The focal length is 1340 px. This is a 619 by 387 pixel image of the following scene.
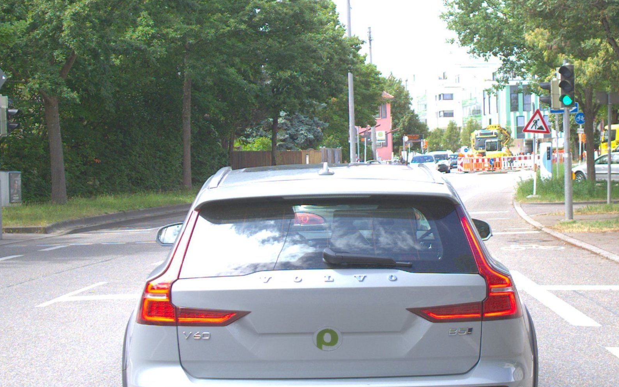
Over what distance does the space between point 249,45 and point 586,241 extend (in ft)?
117

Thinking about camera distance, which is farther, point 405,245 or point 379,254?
point 379,254

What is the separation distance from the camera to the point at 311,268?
7315mm

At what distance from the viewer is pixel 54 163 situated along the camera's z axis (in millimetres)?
47830

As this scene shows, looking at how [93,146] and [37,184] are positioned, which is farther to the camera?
[93,146]

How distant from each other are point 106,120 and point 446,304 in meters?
46.7

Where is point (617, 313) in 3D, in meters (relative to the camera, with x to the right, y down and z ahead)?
(3.00, 1.16, 13.10)

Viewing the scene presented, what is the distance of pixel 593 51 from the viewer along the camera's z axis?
104 feet

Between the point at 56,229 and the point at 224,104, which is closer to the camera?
the point at 56,229

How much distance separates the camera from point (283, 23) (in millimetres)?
47208

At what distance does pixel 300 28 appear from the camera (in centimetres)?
4917

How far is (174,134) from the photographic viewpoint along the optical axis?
57.3 m

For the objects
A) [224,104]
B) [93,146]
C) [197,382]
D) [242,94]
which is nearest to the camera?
[197,382]

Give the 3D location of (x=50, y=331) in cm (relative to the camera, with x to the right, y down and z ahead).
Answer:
(-246, 130, 1273)

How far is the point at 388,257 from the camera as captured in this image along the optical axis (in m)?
7.10

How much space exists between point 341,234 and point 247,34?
141 ft

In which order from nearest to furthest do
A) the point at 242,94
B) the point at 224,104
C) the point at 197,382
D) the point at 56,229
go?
the point at 197,382, the point at 56,229, the point at 224,104, the point at 242,94

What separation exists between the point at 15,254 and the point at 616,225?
11398mm

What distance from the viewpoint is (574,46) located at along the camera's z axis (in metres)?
31.5

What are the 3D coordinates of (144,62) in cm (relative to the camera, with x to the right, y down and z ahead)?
(-598, -472, 4856)

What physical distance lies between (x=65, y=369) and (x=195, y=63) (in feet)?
130

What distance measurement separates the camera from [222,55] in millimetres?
50912

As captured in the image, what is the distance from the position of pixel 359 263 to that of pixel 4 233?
26.3 meters
